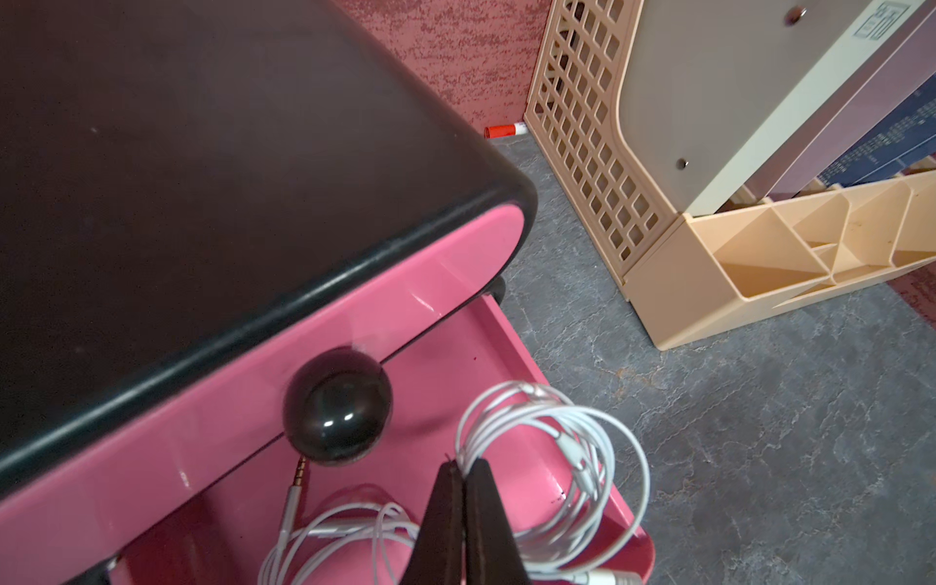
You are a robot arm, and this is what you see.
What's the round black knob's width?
2.8 centimeters
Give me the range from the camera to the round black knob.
8.8 centimeters
